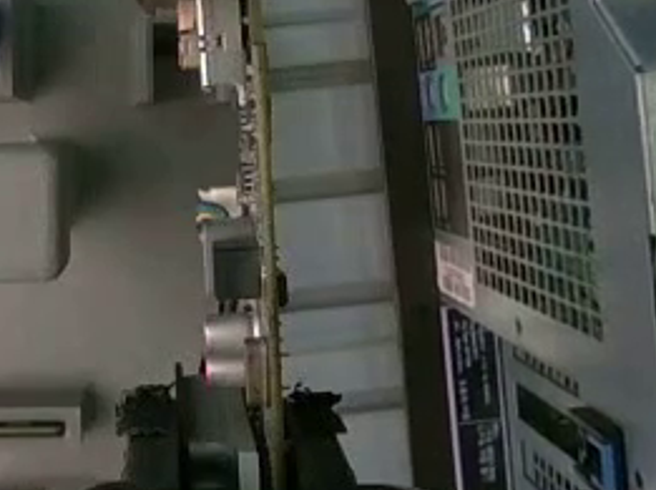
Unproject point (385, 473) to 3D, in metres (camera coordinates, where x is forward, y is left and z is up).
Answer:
(0.375, -0.019, -0.082)

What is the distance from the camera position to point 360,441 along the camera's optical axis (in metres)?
0.373

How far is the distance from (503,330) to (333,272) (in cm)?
8.4

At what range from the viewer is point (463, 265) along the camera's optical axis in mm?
326

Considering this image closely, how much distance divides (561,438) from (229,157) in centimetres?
14.0

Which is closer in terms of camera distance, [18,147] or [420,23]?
[18,147]

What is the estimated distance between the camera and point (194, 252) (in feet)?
1.145

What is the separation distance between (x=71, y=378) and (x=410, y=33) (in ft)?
0.553

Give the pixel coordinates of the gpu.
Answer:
(260,214)

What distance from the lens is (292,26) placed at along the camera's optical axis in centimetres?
35.2

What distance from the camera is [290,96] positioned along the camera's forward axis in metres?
0.355

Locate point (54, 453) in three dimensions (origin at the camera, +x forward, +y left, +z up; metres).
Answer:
(0.349, 0.097, -0.074)

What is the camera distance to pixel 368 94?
1.174 ft

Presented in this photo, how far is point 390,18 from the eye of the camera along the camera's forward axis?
339mm

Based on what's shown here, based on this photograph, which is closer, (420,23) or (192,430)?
(192,430)

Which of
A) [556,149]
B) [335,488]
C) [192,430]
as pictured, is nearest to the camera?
[335,488]

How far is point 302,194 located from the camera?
36.0cm
